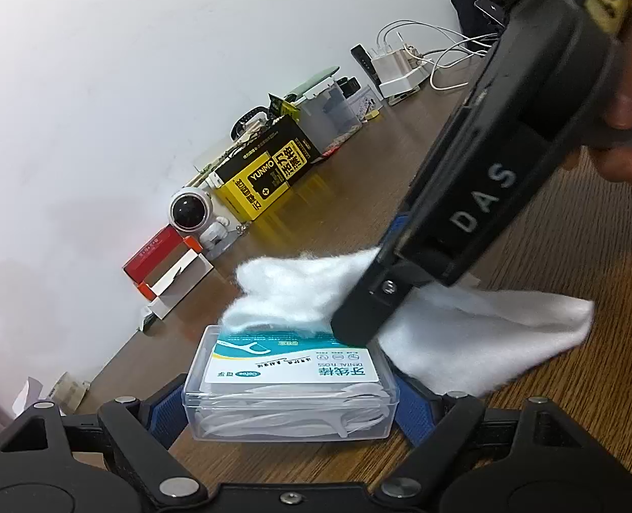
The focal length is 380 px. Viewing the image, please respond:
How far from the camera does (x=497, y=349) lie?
5.24 inches

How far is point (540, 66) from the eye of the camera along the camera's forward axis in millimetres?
71

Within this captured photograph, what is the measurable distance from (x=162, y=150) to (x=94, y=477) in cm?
61.9

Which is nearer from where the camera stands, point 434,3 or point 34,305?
point 34,305

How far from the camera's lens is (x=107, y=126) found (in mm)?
538

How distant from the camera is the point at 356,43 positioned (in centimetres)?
81.1

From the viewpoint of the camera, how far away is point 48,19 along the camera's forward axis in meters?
0.455

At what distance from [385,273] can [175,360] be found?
0.294m

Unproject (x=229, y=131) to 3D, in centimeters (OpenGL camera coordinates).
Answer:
(-15.3, 23.0, -65.3)

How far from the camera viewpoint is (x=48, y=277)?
0.487 metres

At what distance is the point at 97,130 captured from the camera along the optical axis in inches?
20.85

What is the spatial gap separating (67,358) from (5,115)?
425 mm

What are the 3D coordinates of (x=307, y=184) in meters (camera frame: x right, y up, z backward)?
(-0.012, 0.113, -0.587)

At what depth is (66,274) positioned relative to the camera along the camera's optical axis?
0.504 m

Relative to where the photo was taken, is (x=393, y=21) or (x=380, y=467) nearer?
(x=380, y=467)

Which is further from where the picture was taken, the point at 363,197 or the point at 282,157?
the point at 282,157

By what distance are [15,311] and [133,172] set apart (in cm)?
30.0
